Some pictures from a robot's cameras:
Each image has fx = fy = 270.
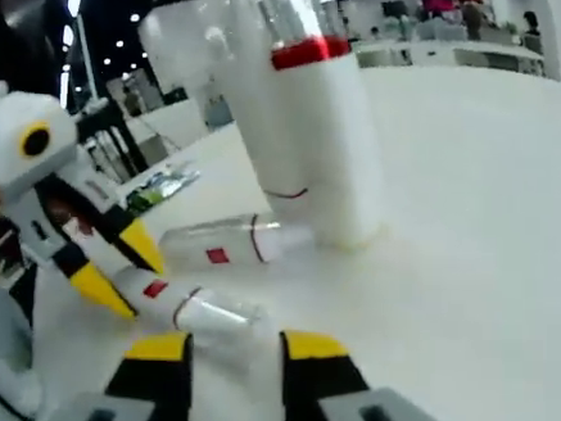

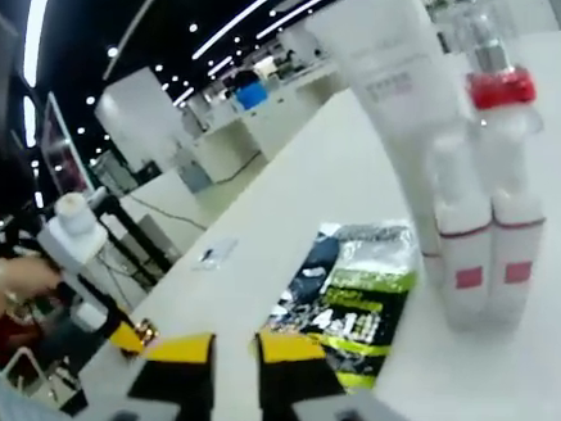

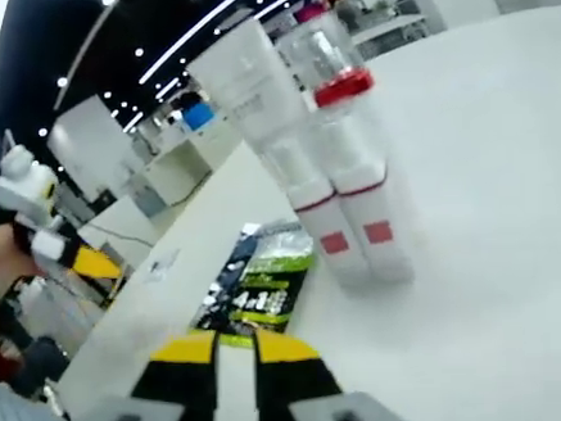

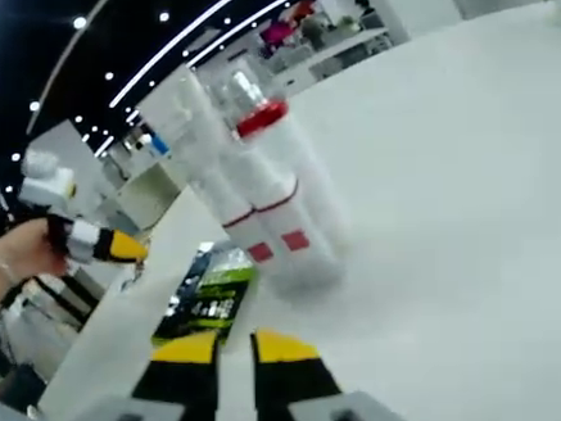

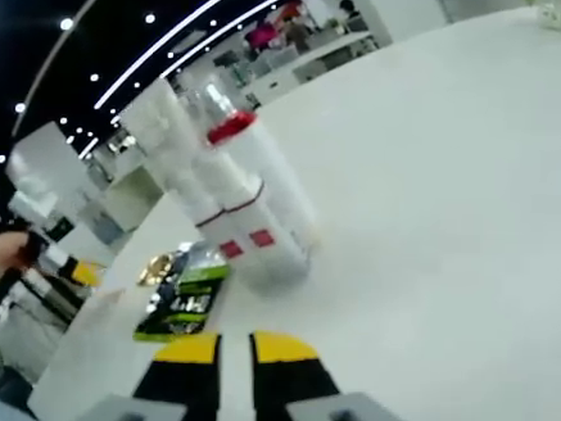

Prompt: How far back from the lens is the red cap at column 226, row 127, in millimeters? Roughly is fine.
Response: 181 millimetres

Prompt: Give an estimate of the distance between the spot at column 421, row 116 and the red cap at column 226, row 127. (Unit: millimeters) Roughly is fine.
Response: 279 millimetres

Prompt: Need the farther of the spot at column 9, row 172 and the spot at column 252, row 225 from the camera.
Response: The spot at column 9, row 172

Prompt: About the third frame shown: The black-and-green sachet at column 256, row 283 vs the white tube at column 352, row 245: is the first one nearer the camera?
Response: Nope

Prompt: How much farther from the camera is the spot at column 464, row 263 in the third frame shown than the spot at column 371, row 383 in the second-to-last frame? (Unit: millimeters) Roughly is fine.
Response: 27 millimetres

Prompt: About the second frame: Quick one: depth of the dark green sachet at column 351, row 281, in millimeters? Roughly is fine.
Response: 216 millimetres

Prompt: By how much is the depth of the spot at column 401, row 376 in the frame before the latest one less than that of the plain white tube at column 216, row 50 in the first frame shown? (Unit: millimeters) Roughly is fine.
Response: 28 millimetres

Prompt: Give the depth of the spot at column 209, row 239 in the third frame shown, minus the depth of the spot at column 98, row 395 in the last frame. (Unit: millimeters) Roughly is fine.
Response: 205 millimetres

